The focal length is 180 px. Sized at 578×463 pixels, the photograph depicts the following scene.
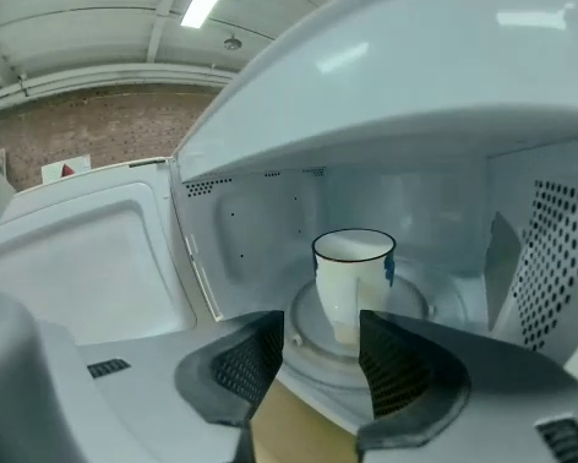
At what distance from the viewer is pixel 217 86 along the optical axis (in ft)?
7.910

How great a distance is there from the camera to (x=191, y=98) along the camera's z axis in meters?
2.287

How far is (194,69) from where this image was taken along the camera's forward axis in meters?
1.861

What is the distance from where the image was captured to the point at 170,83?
2018mm

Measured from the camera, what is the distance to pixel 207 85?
7.542ft

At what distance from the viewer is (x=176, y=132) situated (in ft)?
7.489

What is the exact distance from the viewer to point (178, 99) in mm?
2170

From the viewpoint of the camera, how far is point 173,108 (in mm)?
2161

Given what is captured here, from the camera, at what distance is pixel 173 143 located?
2.285 meters
